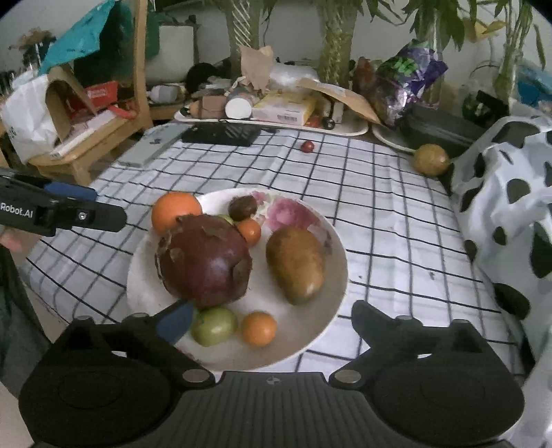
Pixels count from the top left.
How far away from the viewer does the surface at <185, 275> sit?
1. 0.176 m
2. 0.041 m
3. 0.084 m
1.
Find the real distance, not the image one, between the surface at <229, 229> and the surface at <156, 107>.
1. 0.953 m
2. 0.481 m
1.
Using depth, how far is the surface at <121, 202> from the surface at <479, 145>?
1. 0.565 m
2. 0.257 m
1.
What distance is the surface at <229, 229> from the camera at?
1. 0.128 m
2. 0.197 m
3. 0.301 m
2.
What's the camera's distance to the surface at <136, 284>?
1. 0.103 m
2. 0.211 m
2.
